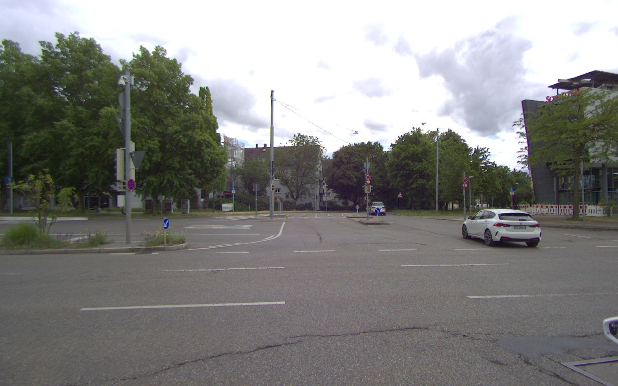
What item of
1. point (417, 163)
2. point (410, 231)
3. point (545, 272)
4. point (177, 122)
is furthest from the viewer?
point (417, 163)

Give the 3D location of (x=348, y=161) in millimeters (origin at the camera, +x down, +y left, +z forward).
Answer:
(-5817, -6577, 56386)

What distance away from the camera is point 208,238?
1375 centimetres

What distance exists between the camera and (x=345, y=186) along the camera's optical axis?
62.0 metres

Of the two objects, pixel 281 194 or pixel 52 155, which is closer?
pixel 52 155

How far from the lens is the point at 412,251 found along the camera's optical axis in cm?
1079

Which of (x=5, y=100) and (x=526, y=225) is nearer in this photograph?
(x=526, y=225)

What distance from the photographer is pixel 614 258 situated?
30.0ft

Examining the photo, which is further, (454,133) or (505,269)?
(454,133)

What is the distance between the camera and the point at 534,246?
11.9 metres

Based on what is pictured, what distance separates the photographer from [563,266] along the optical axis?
8025 mm

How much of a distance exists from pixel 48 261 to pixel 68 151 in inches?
846

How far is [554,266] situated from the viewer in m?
7.98

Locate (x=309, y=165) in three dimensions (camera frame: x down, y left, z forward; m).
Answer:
(-5.92, 0.41, 65.41)

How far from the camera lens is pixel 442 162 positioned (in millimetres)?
38323

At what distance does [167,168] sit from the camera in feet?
89.0

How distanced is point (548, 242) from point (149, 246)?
15.7 metres

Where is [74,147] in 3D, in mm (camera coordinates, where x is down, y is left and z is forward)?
(-3723, 19267, 25800)

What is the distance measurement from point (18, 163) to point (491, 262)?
3808cm

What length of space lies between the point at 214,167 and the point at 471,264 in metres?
24.8

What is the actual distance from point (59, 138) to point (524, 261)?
3304 cm

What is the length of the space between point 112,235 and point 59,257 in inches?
216

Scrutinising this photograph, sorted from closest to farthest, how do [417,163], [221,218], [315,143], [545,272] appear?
[545,272]
[221,218]
[417,163]
[315,143]
